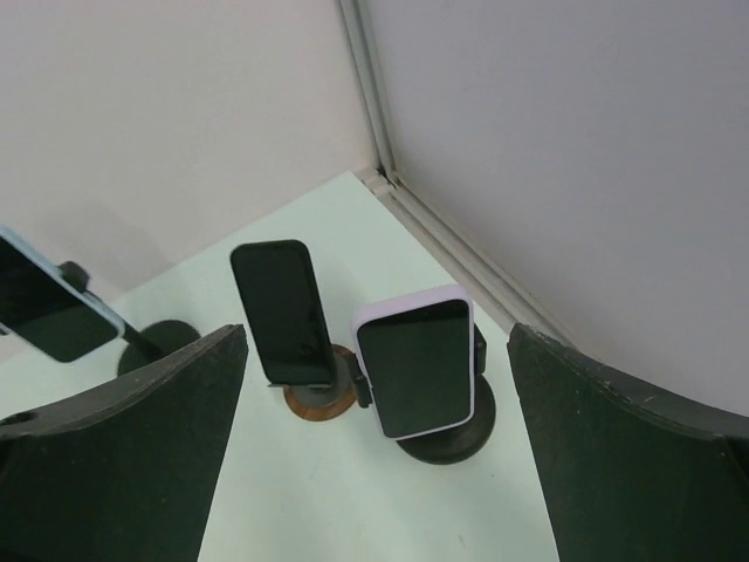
- Compute the lateral displacement of the black pedestal at pixel [451, 445] from the center of the fingertips.
- It comes to 7 centimeters right.
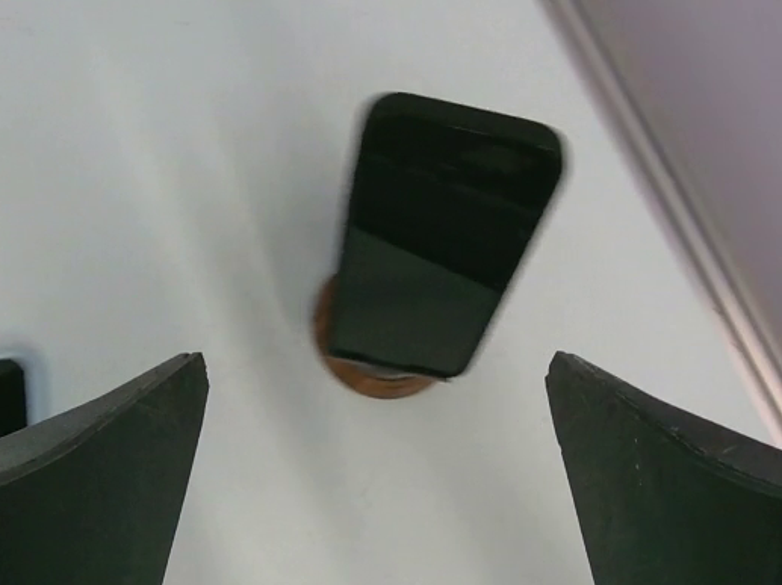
- Compute the lateral displacement of the black phone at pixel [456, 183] from the center of the fingertips.
- It comes to 3 centimeters right.
